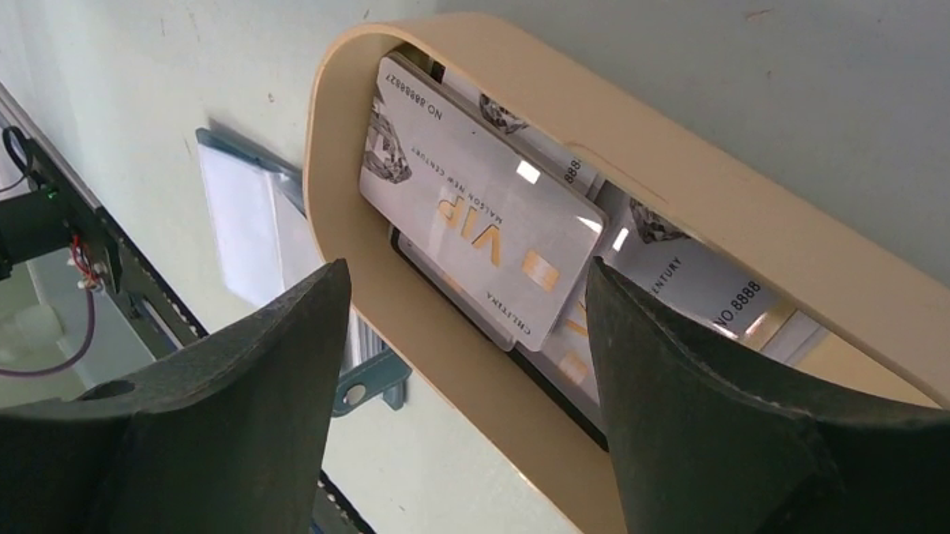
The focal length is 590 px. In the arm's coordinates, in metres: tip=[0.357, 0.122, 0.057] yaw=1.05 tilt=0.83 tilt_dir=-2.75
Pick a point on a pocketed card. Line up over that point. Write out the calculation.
Pocketed card: pixel (504, 228)
Spot straight below the gripper: (515, 244)
Error right in the picture ≈ -0.005 m
Error up in the picture ≈ 0.004 m
Picture right, in the arm's axes = (cos(yaw), sin(yaw)) = (cos(1.05), sin(1.05)) = (0.498, 0.867)
Picture up, in the arm's axes = (-sin(yaw), cos(yaw)) = (-0.867, 0.498)
Move = error right * picture right + error up * picture up = -0.005 * (0.498, 0.867) + 0.004 * (-0.867, 0.498) = (-0.006, -0.002) m
Target = tip + move = (0.357, 0.122) + (-0.006, -0.002) = (0.351, 0.120) m
Distance to move = sqrt((-0.006)^2 + (-0.002)^2) = 0.006 m
Already lined up (within 0.02 m)? 0.006 < 0.02, so yes
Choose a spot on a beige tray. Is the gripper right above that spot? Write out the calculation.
Beige tray: pixel (902, 322)
Spot straight below the gripper: (515, 244)
Error right in the picture ≈ 0.086 m
Error up in the picture ≈ 0.018 m (measured in the arm's xy plane; from this camera angle, the point appears below the landing spot)
Picture right, in the arm's axes = (cos(yaw), sin(yaw)) = (cos(1.05), sin(1.05)) = (0.498, 0.867)
Picture up, in the arm's axes = (-sin(yaw), cos(yaw)) = (-0.867, 0.498)
Move = error right * picture right + error up * picture up = 0.086 * (0.498, 0.867) + 0.018 * (-0.867, 0.498) = (0.027, 0.084) m
Target = tip + move = (0.357, 0.122) + (0.027, 0.084) = (0.384, 0.206) m
Distance to move = sqrt(0.027^2 + 0.084^2) = 0.088 m
Lined up (within 0.02 m)? 0.088 >= 0.02, so no
